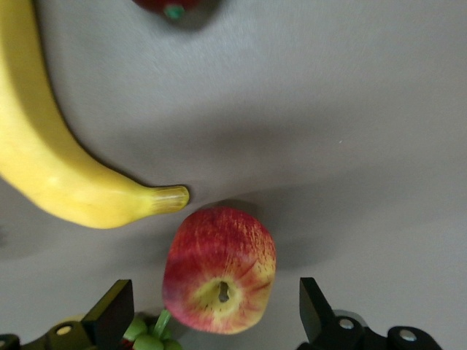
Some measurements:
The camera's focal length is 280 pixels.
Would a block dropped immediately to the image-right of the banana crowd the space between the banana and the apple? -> yes
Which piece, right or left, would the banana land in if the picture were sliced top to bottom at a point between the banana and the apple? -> left
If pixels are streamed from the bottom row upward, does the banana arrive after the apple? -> yes
